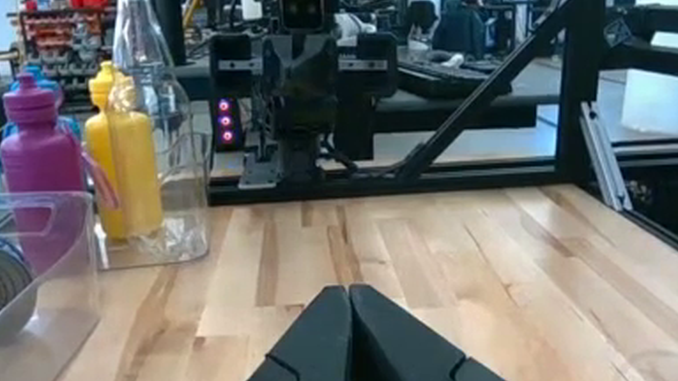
[INFO] pixel (29,362) camera distance: 36.3 centimetres.
[INFO] pixel (354,39) camera distance: 58.6 centimetres.
[INFO] pixel (560,167) camera distance: 78.4 centimetres.
